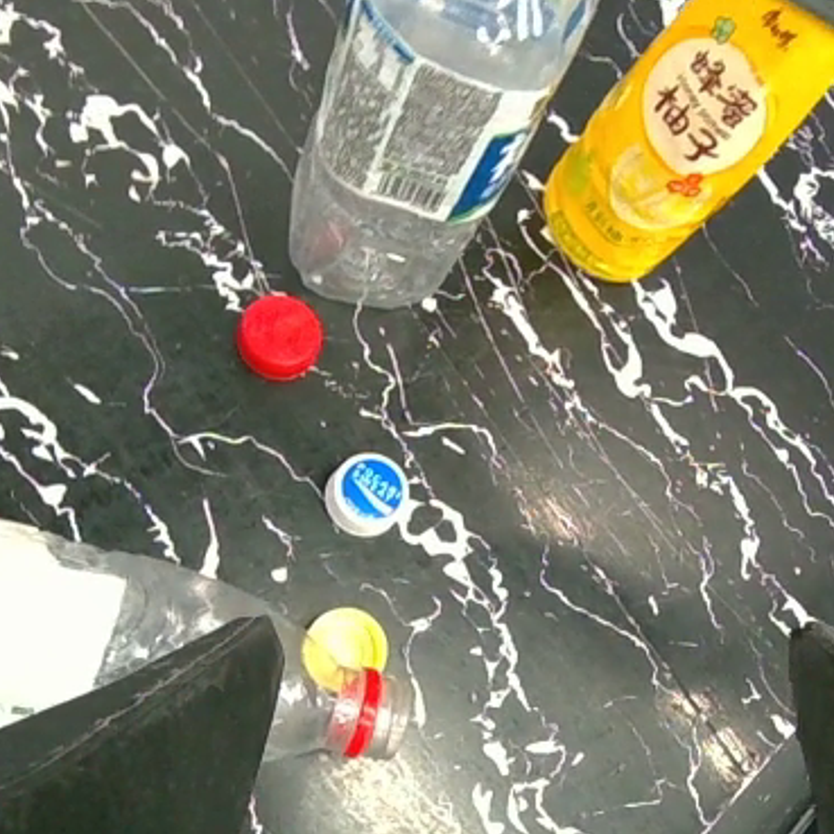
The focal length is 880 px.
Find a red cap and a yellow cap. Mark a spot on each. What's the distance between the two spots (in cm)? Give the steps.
Red cap: pixel (281, 335), depth ≈ 34.2 cm
Yellow cap: pixel (346, 640), depth ≈ 32.9 cm
Difference across the image ≈ 12.0 cm
Depth difference = 34.2 − 32.9 = 1.3 cm
Distance = √(difference across the image² + depth difference²) = √(12.0² + 1.3²) = 12.1 cm
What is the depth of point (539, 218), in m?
0.423
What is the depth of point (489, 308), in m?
0.399
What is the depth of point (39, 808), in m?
0.079
